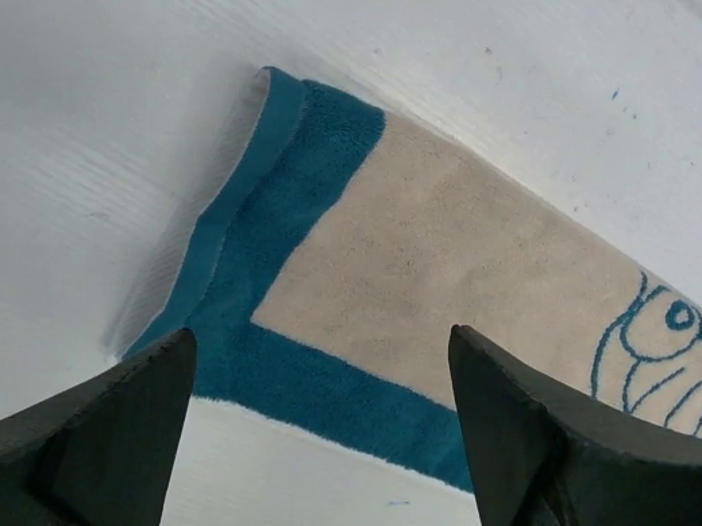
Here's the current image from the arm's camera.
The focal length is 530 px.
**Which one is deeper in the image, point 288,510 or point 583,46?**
point 288,510

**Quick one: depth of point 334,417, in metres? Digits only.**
0.293

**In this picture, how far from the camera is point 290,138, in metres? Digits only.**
0.224

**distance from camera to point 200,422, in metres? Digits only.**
0.281

